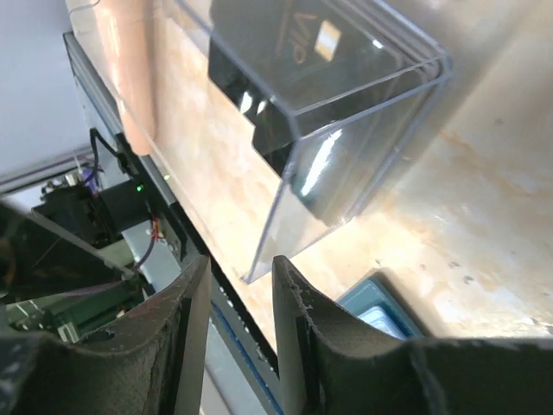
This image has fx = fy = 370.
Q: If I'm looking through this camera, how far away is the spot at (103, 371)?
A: 4.2 cm.
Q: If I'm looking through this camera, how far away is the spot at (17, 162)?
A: 71.4 cm.
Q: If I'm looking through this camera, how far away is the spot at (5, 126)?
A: 64.3 cm.
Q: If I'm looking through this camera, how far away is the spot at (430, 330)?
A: 17.2 cm.
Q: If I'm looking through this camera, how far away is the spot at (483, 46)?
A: 10.6 cm.
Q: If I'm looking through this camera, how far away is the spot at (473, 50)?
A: 10.9 cm.
